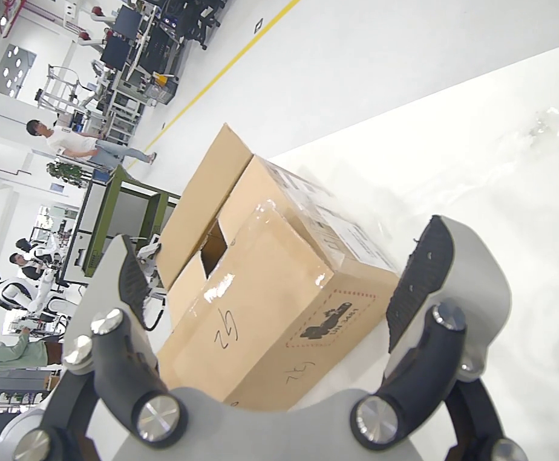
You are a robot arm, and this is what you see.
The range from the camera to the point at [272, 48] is 212.5 cm.
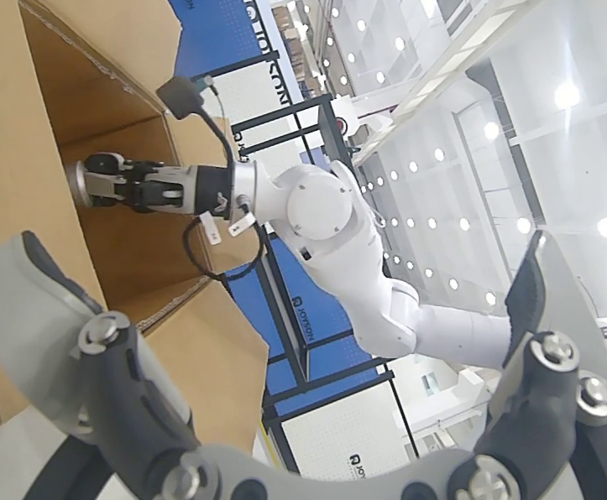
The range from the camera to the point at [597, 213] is 459.2 cm.
